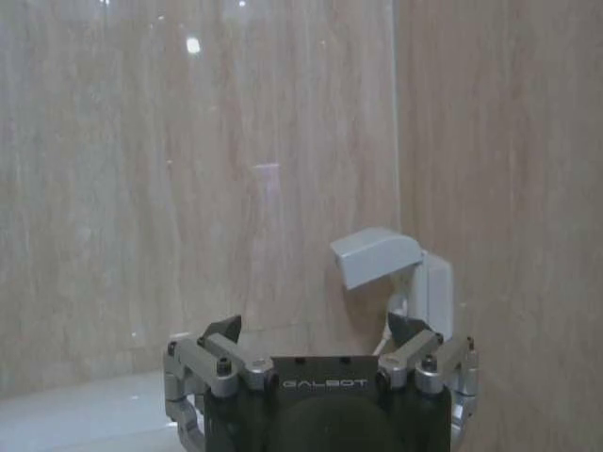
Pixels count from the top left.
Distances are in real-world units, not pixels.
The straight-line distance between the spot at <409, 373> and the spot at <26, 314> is 58.4 centimetres.
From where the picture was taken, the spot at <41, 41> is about 47.8 centimetres away.
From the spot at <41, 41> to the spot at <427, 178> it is 62.9 centimetres.
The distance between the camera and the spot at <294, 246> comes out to 51.9 centimetres.
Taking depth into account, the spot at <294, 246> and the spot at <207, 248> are 14.4 centimetres apart.
